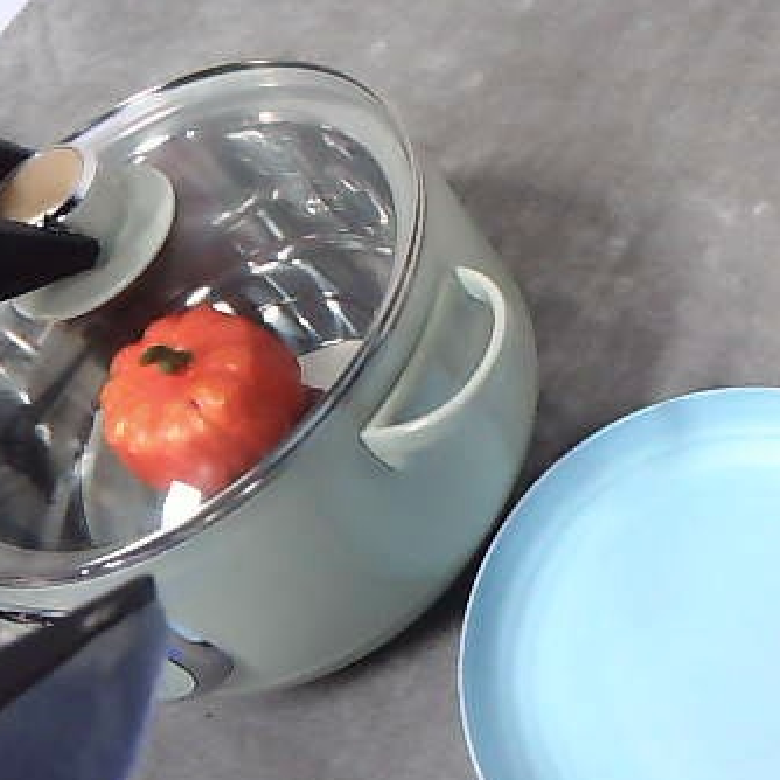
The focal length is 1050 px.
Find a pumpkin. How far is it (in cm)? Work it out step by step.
Position in the image: (197, 395)
Edge pixels: (123, 461), (273, 335)
Size in pixels = √((273 - 123)² + (461 - 335)²) = 196 px
True size ≈ 7.5 cm
Distance = focal length · true size / size in pixels = 1050 · 7.5 / 196 = 40.2 cm
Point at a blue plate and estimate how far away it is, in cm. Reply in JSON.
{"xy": [746, 662], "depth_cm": 37.5}
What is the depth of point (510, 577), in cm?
41.2
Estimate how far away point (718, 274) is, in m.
0.475
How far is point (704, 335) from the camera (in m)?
0.461
